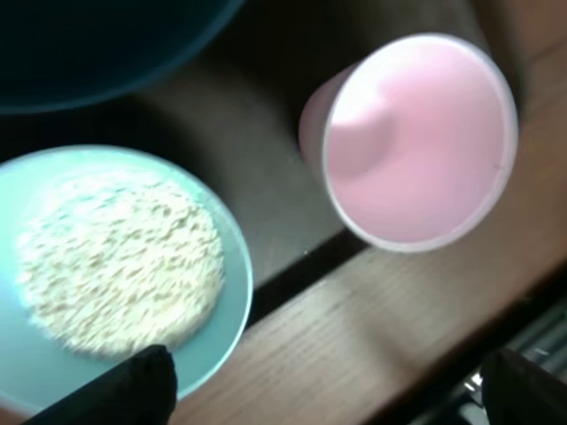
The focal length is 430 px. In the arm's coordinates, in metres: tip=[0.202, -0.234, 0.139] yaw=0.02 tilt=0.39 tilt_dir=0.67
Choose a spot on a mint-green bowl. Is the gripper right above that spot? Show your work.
Mint-green bowl: at (15, 365)
Where the gripper would land: (244, 224)
Offset right in the picture ≈ -0.104 m
Offset up in the picture ≈ -0.051 m
Picture right, in the arm's axes = (cos(yaw), sin(yaw)) = (cos(0.02), sin(0.02)) = (1.000, 0.020)
Picture up, in the arm's axes = (-sin(yaw), cos(yaw)) = (-0.020, 1.000)
Move = offset right × picture right + offset up × picture up = -0.104 × (1.000, 0.020) + (-0.051) × (-0.020, 1.000) = (-0.103, -0.053) m
New position = tip + move = (0.202, -0.234) + (-0.103, -0.053) = (0.099, -0.287) m
Distance to move = √((-0.103)² + (-0.053)²) = 0.116 m
Lined up (within 0.02 m)? 0.116 ≥ 0.02, so no
